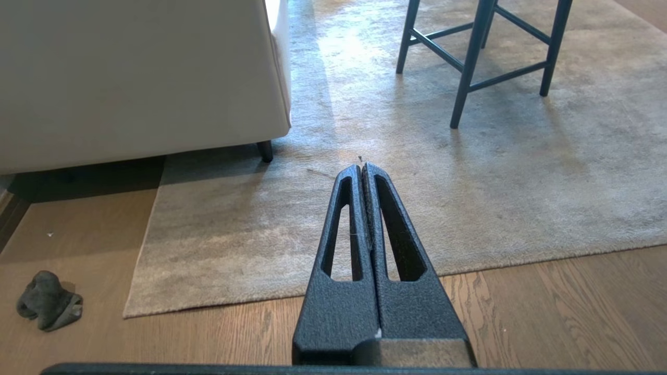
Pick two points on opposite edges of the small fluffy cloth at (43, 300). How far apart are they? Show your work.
True size ~ 13.3 cm
Endpoints: (26, 286), (72, 322)
Size in the image = sqrt((72 - 26)**2 + (322 - 286)**2) = 58 px
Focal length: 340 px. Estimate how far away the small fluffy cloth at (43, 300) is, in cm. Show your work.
Distance = focal length * true size / size in the image = 340 * 13.3 / 58 = 78.0 cm
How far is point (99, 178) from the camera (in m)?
1.07
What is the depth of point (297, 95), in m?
1.26
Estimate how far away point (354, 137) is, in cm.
109.9
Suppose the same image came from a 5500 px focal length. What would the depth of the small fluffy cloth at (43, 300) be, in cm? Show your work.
Distance = focal length * true size / size in the image = 5500 * 13.3 / 58 = 1261.2 cm
